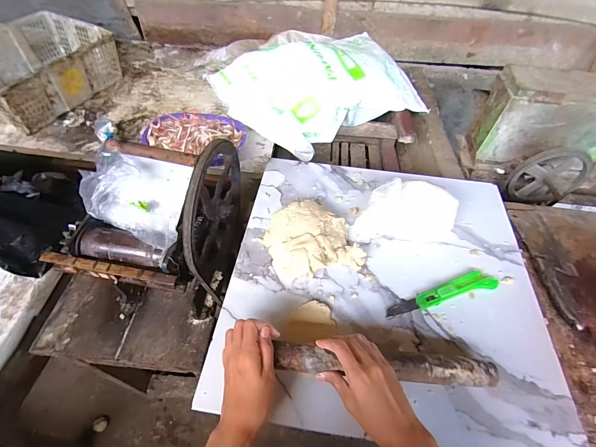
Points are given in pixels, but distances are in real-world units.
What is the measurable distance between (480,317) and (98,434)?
1.231 metres

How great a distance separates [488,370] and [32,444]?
131.0 centimetres

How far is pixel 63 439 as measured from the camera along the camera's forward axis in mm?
1004

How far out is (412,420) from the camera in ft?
1.088

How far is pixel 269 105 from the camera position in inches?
41.18

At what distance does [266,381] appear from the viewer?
351mm

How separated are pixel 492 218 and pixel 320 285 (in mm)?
365

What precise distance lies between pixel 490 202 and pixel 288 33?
3.923 feet

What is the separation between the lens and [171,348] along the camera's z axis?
659 mm

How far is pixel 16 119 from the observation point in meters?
0.949

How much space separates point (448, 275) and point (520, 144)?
64.7 cm

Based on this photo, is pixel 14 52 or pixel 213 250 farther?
pixel 14 52

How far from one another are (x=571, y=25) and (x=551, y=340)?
1.600 meters

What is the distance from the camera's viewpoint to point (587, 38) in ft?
4.623

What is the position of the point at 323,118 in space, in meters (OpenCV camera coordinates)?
(0.084, -0.347, 1.032)

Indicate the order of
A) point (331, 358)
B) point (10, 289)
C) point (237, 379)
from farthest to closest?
point (10, 289)
point (331, 358)
point (237, 379)

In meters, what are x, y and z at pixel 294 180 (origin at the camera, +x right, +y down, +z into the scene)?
(-0.008, -0.090, 0.662)

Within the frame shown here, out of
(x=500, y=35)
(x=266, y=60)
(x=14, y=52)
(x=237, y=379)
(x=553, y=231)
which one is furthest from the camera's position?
(x=500, y=35)

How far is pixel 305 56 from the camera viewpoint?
39.86 inches

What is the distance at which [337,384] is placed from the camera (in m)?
0.370

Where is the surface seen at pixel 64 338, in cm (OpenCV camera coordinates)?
(-48.7, 24.0, 65.5)

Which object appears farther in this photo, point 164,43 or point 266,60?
point 164,43
